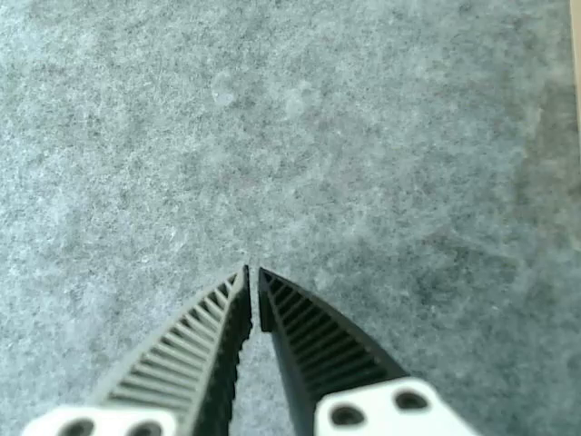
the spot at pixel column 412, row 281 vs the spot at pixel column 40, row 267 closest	spot at pixel column 412, row 281
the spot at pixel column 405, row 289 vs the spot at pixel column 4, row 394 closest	spot at pixel column 405, row 289
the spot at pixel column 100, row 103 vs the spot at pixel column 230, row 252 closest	spot at pixel column 230, row 252
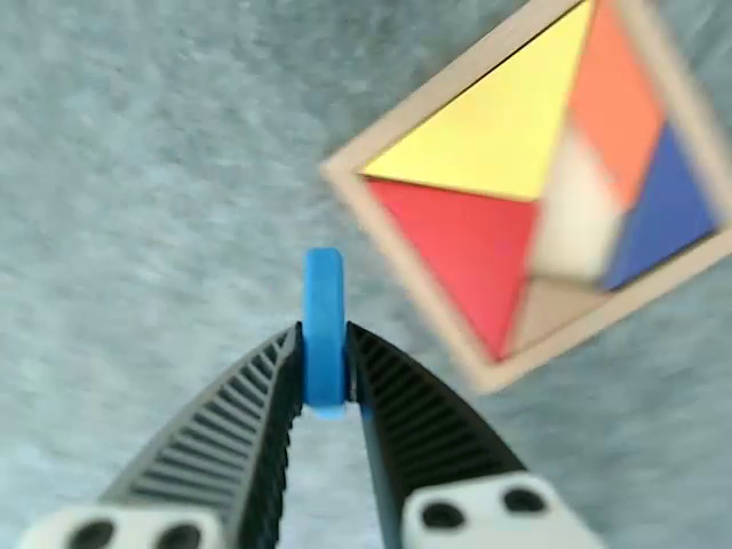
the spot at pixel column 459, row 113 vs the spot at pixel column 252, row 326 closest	spot at pixel column 459, row 113
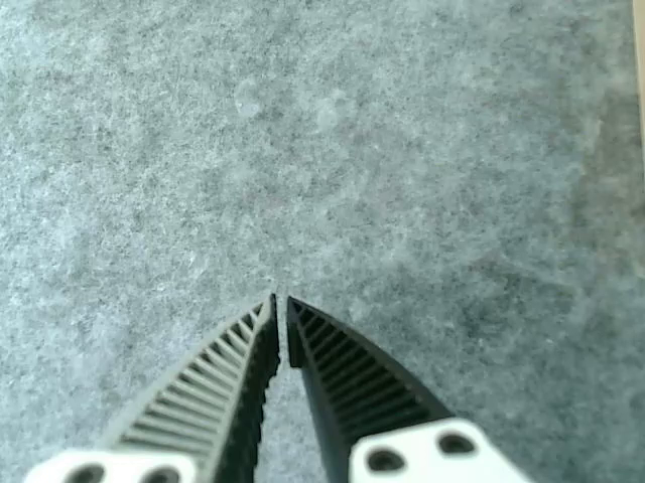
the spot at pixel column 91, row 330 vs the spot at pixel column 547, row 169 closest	spot at pixel column 547, row 169
